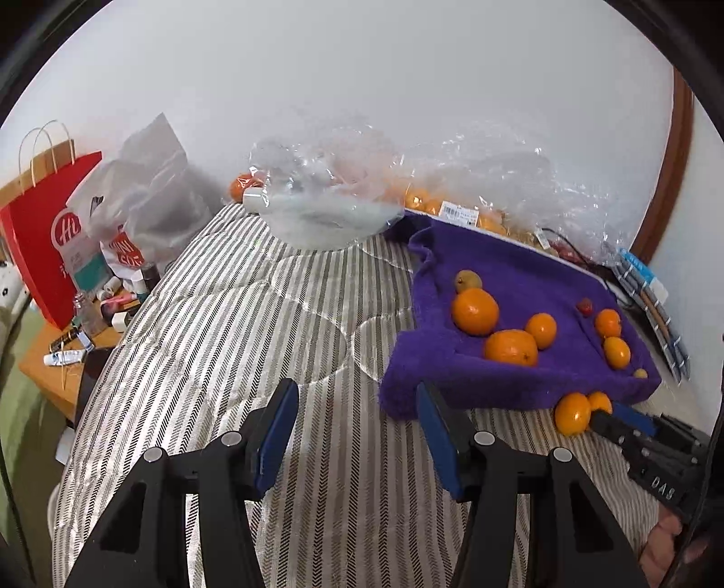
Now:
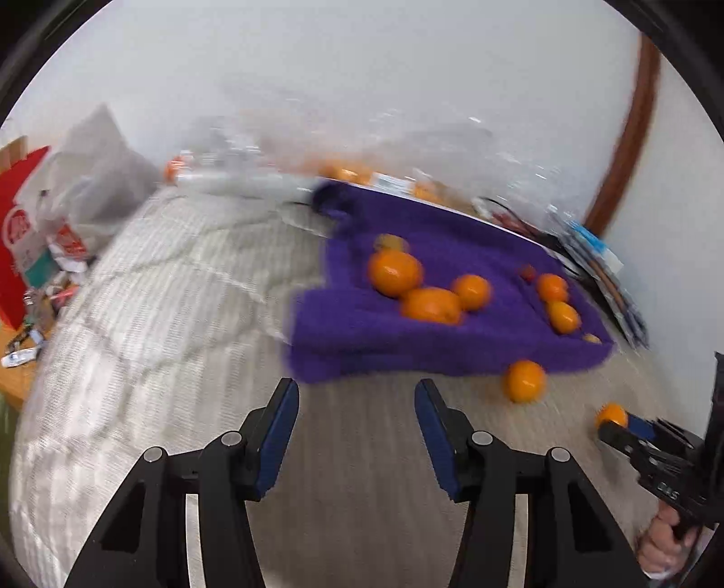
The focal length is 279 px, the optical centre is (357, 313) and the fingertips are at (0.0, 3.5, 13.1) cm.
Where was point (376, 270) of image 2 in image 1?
[460, 309]
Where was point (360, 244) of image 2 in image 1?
[439, 279]
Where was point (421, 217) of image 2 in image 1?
[491, 250]
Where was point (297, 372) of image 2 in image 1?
[388, 411]
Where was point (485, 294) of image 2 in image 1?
[552, 331]
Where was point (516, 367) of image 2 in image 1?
[567, 400]
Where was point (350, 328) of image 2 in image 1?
[439, 369]
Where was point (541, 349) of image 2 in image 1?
[598, 386]
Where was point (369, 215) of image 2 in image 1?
[443, 248]
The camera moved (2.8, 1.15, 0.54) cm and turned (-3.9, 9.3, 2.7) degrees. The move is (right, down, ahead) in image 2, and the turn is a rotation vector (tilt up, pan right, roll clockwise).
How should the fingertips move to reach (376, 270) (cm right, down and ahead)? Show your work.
Same point in image 1: (460, 309)
Lens distortion: too large to triangulate
Depth: about 21.2 cm
Right of the camera = (x - centre x) * depth / focal length = (376 - 357) * 21.2 / 279 = 1.4 cm
Down from the camera = (y - centre y) * depth / focal length = (270 - 313) * 21.2 / 279 = -3.3 cm
From the fingertips = (right, down, depth) - fingertips = (1.4, -3.3, 21.2) - (0.0, 3.5, 13.1) = (1.4, -6.8, 8.1) cm
Between the fingers? no
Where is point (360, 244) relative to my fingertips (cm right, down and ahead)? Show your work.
Same point in image 1: (439, 279)
Lens distortion: too large to triangulate
Depth: about 26.5 cm
Right of the camera: about 0.3 cm
Down from the camera: about -6.8 cm
From the fingertips = (right, down, depth) - fingertips = (0.3, -6.8, 26.5) - (0.0, 3.5, 13.1) = (0.3, -10.3, 13.4) cm
Between the fingers? no
